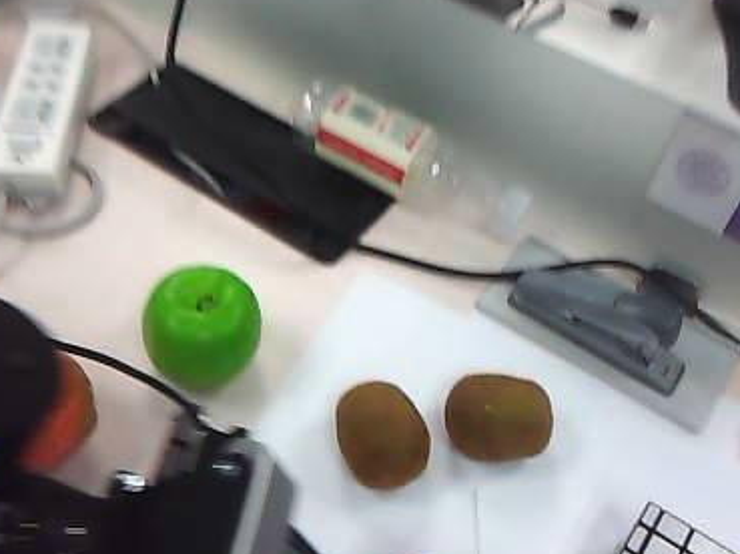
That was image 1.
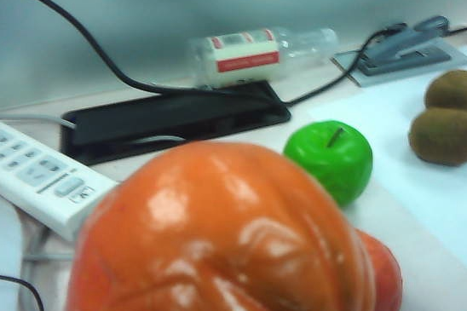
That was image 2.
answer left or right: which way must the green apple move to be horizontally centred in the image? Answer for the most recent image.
Left.
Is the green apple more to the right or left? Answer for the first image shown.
Left.
